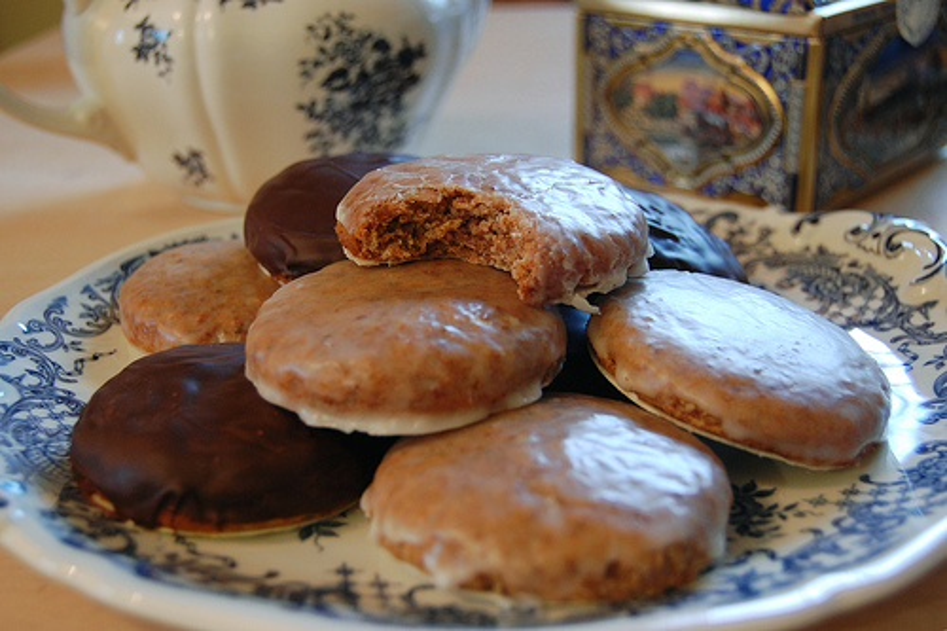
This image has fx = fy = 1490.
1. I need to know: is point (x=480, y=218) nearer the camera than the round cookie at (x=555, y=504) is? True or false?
False
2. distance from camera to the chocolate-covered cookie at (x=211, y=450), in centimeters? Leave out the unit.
30.7
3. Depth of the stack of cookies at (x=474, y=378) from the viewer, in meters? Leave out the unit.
0.305
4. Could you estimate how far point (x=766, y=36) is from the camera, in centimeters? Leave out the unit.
45.1
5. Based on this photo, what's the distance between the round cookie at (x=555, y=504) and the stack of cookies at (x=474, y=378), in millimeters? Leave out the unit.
37
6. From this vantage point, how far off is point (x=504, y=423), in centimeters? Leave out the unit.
30.5
